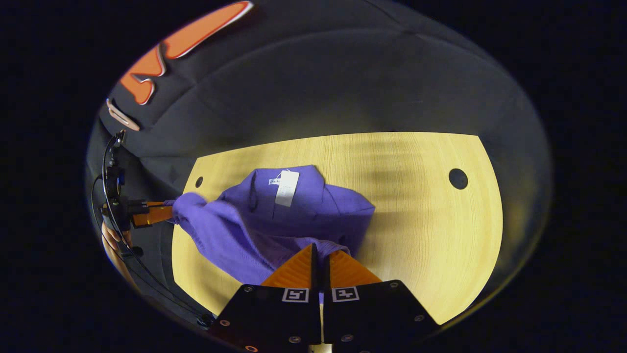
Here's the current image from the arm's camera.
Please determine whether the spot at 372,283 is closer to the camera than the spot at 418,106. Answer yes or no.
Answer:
Yes
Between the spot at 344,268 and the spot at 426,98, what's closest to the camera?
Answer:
The spot at 344,268
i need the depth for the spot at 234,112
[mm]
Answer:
266mm
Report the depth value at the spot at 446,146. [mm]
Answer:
282mm
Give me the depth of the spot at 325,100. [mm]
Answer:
241mm
